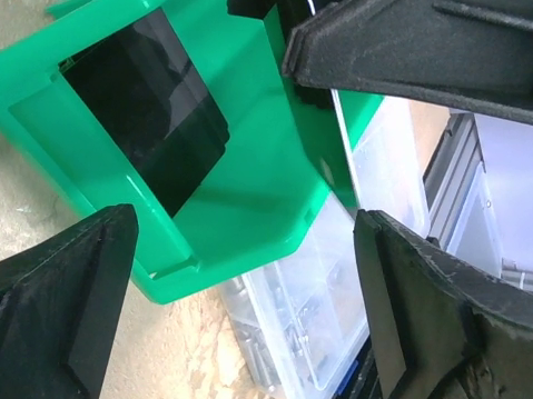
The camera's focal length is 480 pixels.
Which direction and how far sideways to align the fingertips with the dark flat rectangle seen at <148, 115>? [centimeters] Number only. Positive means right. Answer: -4.9
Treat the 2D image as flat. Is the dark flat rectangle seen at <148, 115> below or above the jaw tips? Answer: above
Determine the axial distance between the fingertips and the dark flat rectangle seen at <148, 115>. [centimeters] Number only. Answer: 7.6
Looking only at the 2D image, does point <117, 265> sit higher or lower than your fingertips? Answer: lower
